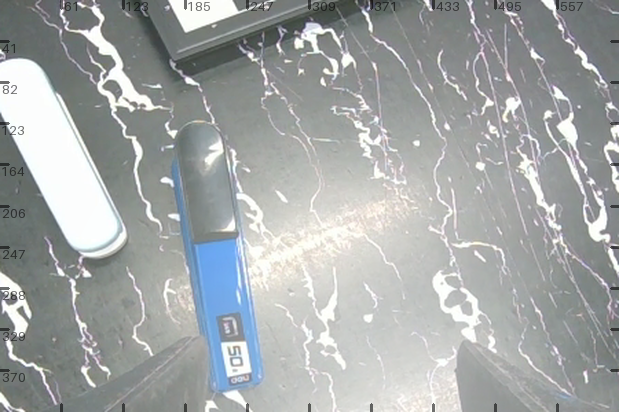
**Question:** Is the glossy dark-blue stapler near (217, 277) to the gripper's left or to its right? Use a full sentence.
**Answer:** The side of the gripper that the glossy dark-blue stapler near (217, 277) is on is the left.

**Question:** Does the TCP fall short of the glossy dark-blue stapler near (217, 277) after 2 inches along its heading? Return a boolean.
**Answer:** True

